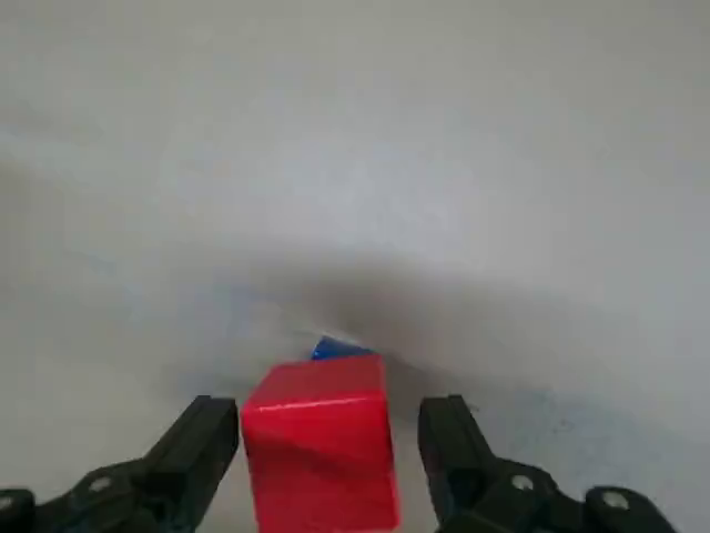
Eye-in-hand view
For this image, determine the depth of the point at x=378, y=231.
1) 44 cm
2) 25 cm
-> 2)
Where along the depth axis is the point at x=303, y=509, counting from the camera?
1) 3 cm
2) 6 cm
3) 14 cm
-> 3)
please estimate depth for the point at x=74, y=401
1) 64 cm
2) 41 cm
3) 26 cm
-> 3)
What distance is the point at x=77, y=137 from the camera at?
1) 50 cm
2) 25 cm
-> 2)
